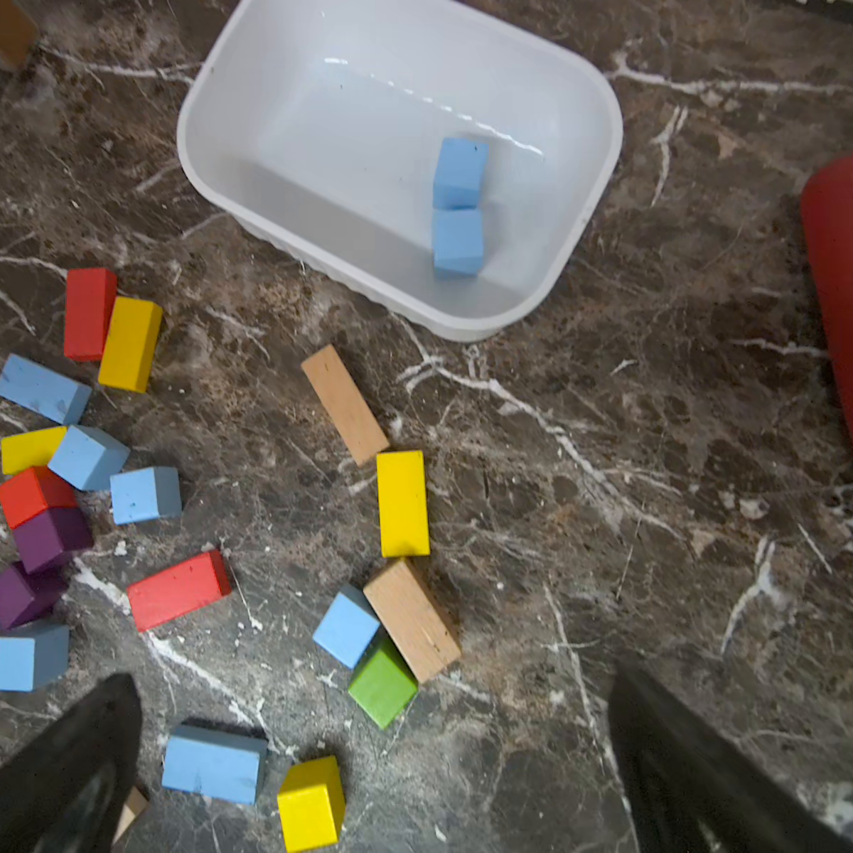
> Does a tool sliding straight from the small blue block at pixel 31,386 to the blue cube at pixel 349,626 move toward the image's left edge?
(A) yes
(B) no
B
> Filling the blank in 'the small blue block at pixel 31,386 is to the ___ of the yellow cube at pixel 311,801', which word makes it true, right or left?
(A) left
(B) right
A
> Trimming the image upward from its lower edge, which of the green cube at pixel 382,688 or the small blue block at pixel 31,386 is the last to be trimmed off?
(A) the small blue block
(B) the green cube
A
> If a gradient fades the image to black at its bottom edge, which of the small blue block at pixel 31,386 or the yellow cube at pixel 311,801 would be dimmed more?
(A) the small blue block
(B) the yellow cube
B
